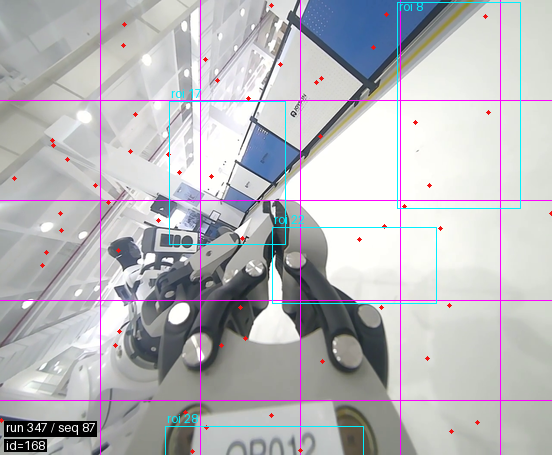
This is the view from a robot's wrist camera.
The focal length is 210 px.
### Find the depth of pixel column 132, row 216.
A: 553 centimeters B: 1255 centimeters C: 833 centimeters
A

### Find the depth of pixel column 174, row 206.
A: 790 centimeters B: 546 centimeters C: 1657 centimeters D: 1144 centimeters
B

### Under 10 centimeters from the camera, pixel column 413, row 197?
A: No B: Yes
A

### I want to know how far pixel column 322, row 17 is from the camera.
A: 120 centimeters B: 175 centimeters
B

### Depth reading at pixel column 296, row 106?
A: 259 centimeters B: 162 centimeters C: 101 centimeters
A

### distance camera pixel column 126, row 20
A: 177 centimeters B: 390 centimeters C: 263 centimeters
B

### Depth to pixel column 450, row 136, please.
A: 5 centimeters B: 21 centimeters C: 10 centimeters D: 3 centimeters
B

